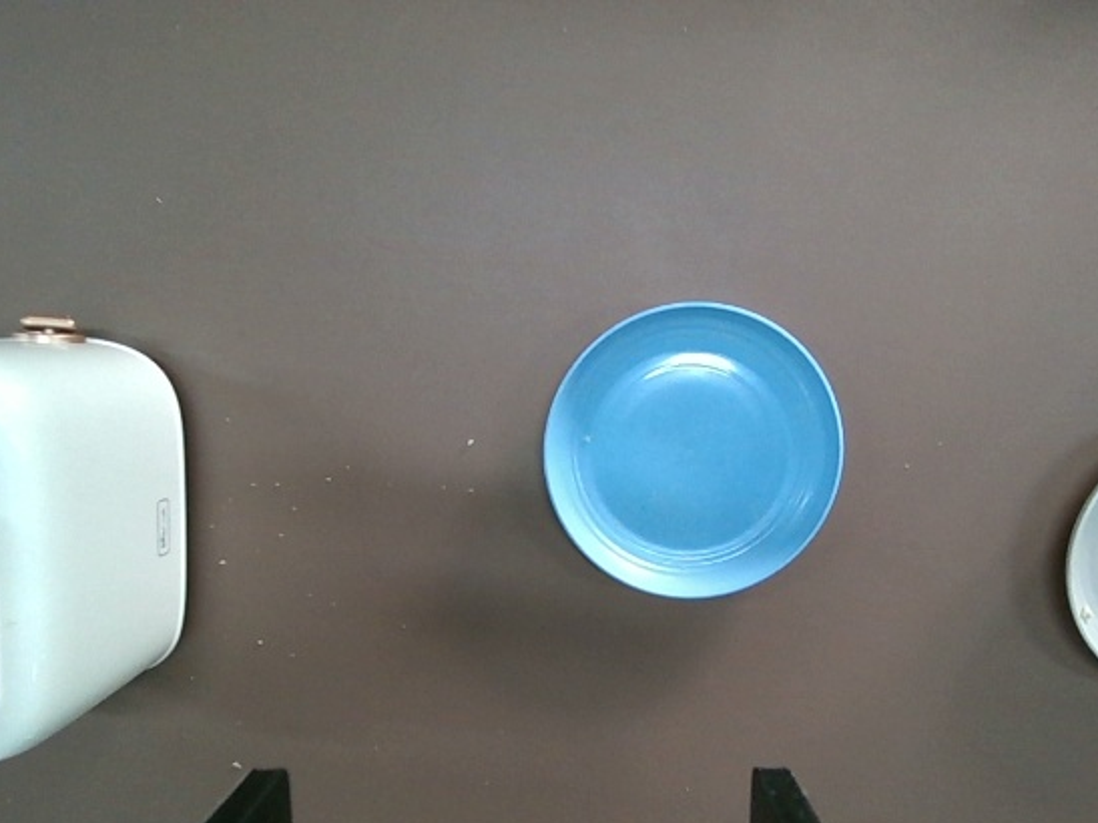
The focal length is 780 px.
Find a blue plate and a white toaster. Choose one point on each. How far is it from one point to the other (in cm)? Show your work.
Blue plate: at (693, 440), depth: about 53.5 cm
White toaster: at (59, 422), depth: about 40.4 cm
Difference across the image: about 35.2 cm
Depth difference = 53.5 - 40.4 = 13.1 cm
Straight-line distance = sqrt(difference across the image^2 + depth difference^2) = sqrt(35.2^2 + 13.1^2) = 37.6 cm
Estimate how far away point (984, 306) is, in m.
0.52
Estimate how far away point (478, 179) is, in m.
0.51
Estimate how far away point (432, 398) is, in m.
0.54
